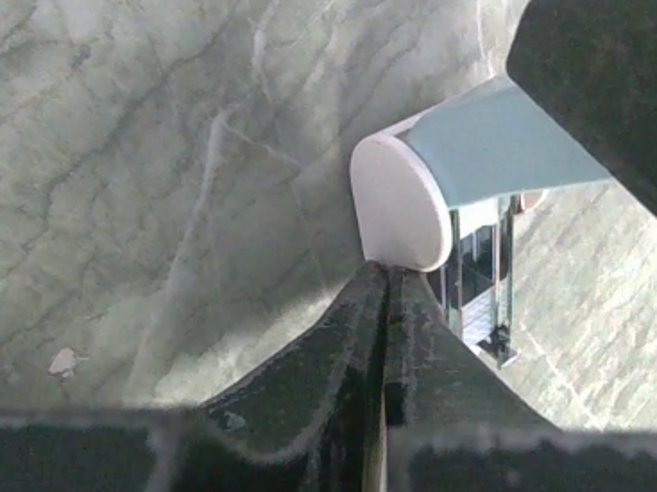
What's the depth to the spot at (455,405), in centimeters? About 7.9 cm from the camera.
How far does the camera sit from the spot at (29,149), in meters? Depth: 0.114 m.
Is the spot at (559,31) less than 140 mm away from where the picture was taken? Yes.
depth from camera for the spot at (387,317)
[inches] It's roughly 4.4 in from the lens.
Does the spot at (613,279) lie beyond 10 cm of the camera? Yes.
